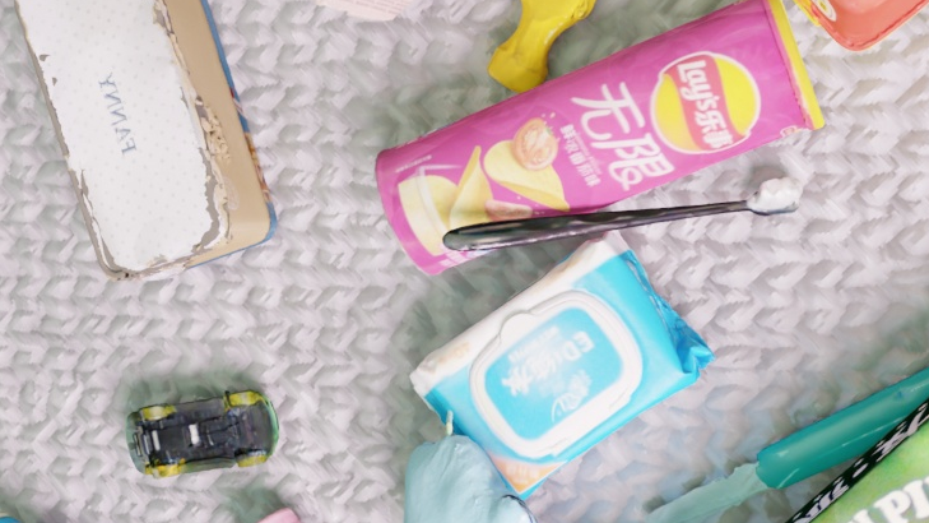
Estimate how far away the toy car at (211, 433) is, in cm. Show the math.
Edges: (127, 443), (277, 424)
Physical span parallel to the image plane ≈ 8.6 cm
Span in pixels = √((277 − 127)² + (443 − 424)²) = 151 px
Focal length ≈ 1170 px
Distance = focal length × physical span ÷ span in pixels = 1170 × 8.6 ÷ 151 = 66.6 cm
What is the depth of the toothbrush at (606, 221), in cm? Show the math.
Edges: (445, 246), (801, 192)
Physical span parallel to the image plane ≈ 17.3 cm
Span in pixels = √((801 − 445)² + (246 − 192)²) = 360 px
Distance = focal length × physical span ÷ span in pixels = 1170 × 17.3 ÷ 360 = 56.2 cm
